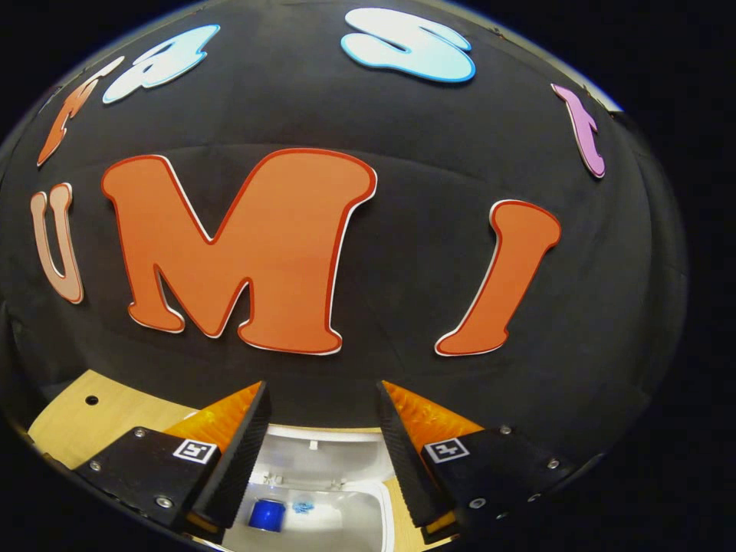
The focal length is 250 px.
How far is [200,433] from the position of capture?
6.5cm

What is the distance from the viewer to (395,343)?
308 millimetres

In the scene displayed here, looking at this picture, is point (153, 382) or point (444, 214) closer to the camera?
point (444, 214)

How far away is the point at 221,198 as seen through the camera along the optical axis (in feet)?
0.61

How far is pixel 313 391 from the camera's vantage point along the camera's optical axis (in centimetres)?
33.0

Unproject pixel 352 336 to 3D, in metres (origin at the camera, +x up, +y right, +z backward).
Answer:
(-0.082, -0.017, -0.286)

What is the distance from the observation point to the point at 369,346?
30.0 cm

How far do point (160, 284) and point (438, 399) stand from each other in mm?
503

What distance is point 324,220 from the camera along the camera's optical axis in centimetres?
21.6

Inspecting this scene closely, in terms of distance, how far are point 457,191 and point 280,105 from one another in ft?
0.67

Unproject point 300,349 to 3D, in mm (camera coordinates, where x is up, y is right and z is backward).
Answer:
(-100, -79, -274)

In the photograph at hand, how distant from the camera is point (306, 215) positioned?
210 millimetres

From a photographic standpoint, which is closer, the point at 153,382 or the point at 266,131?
the point at 266,131

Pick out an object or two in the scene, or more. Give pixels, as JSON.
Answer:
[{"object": "raised lid", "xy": [327, 452]}, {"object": "blue pop can", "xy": [267, 514]}]

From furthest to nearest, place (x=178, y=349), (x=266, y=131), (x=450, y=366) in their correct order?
(x=450, y=366)
(x=178, y=349)
(x=266, y=131)

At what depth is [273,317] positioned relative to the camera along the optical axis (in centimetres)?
24.7

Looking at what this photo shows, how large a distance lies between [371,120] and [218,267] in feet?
0.74

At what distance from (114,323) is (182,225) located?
0.26m
